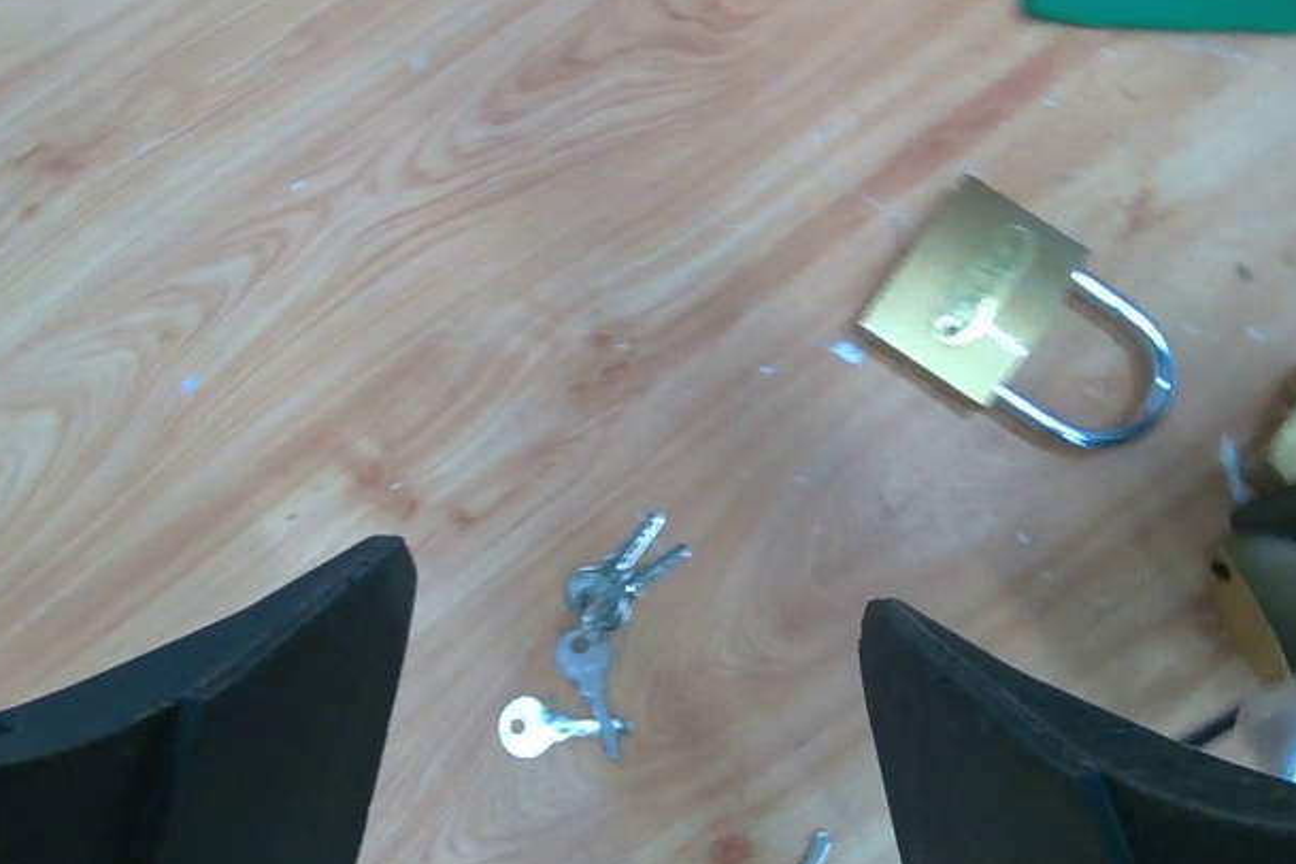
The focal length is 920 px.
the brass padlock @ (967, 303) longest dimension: 9.8 cm
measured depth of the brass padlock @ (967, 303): 30.3 cm
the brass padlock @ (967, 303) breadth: 6.2 cm
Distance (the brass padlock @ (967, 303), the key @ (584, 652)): 17.1 cm
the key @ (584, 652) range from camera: 30.5 cm
